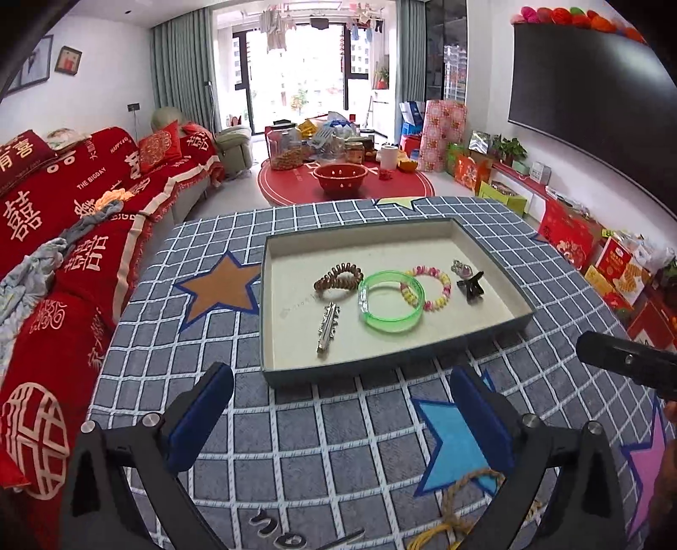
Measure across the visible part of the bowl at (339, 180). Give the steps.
True size ≈ 14.2 cm
Opposite edges: (317, 179), (363, 179)
Apparent size = 363 - 317 = 46 px
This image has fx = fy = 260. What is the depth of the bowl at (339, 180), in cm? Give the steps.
Depth = focal length × true size / apparent size = 260 × 14.2 / 46 = 80.3 cm
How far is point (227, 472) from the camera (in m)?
0.16
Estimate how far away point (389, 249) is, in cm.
36.9
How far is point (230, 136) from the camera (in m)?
1.94
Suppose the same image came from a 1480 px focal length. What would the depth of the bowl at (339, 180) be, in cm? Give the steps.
Depth = focal length × true size / apparent size = 1480 × 14.2 / 46 = 456.9 cm
